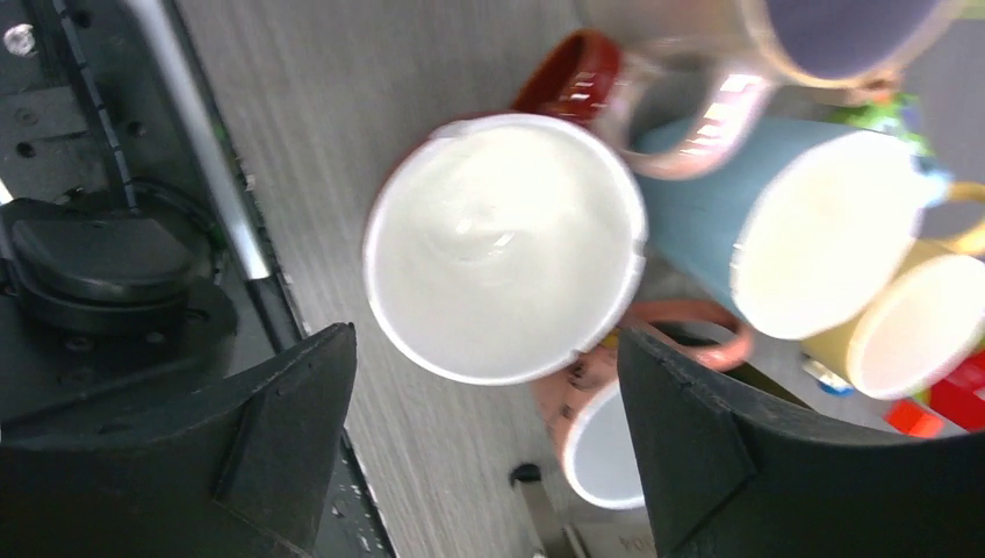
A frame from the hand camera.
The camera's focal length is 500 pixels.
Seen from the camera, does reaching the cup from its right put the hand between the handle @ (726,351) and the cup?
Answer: Yes.
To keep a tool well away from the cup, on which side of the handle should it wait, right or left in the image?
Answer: Right.
